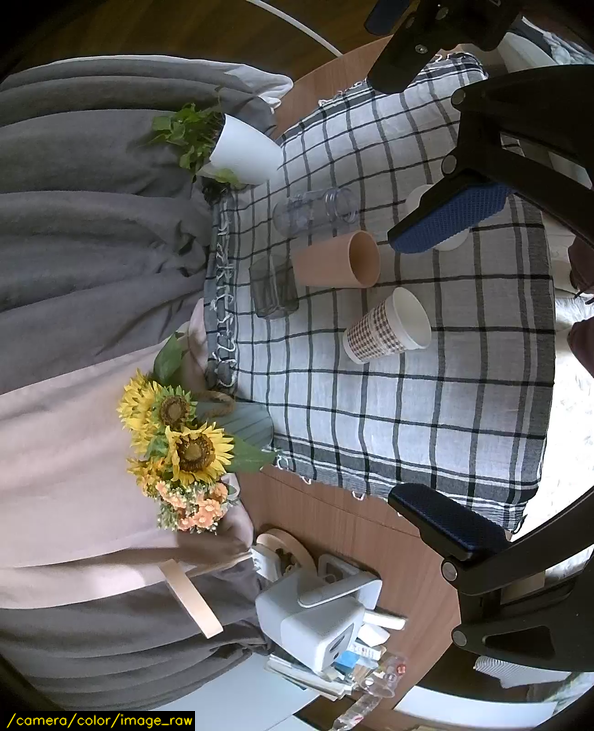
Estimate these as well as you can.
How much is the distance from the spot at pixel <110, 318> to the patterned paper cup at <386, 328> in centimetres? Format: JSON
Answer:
{"result_cm": 47.0}
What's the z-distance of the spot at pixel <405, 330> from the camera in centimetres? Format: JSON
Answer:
{"result_cm": 27.7}
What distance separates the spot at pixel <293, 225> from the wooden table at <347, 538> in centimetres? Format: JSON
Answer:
{"result_cm": 53.2}
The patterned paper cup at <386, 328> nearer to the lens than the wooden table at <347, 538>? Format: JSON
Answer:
{"result": true}
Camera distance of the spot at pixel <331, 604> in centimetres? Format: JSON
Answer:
{"result_cm": 32.7}
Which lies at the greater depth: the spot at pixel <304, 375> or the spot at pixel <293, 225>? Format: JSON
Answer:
{"result": "spot at pixel <304, 375>"}
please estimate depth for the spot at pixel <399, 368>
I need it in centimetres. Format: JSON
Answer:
{"result_cm": 35.4}
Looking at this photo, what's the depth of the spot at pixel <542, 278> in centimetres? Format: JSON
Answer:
{"result_cm": 21.6}
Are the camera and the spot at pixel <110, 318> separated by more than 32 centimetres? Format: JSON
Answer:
{"result": true}
